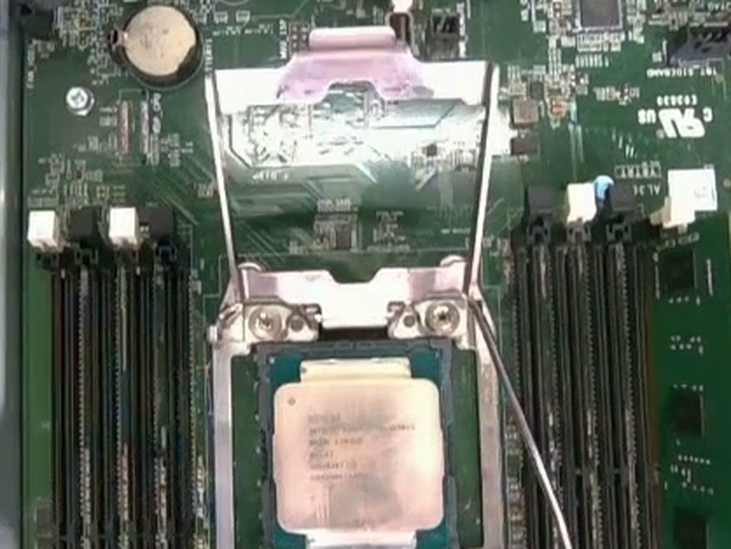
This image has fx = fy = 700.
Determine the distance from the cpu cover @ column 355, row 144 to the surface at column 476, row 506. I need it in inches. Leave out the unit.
4.1
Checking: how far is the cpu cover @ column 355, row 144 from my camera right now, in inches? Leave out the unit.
7.7
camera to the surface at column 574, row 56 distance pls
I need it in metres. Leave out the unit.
0.202
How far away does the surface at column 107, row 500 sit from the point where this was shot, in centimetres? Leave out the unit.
17.5
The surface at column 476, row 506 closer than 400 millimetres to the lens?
yep
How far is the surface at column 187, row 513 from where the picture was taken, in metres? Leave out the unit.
0.176
